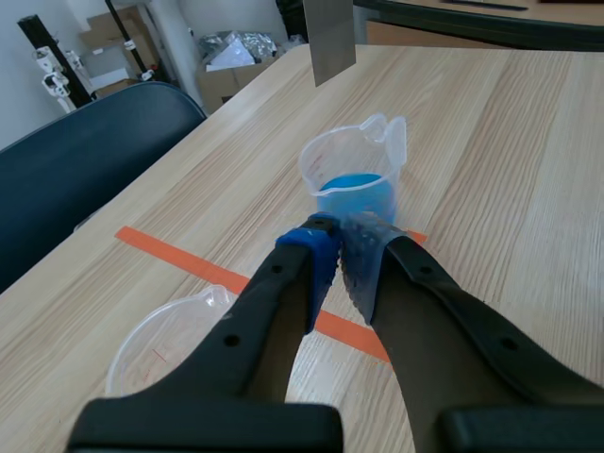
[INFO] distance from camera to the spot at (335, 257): 110 millimetres
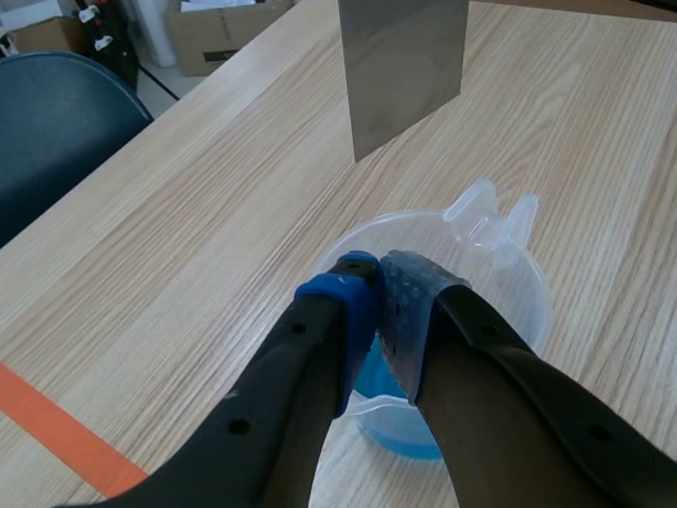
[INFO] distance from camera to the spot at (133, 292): 332 millimetres
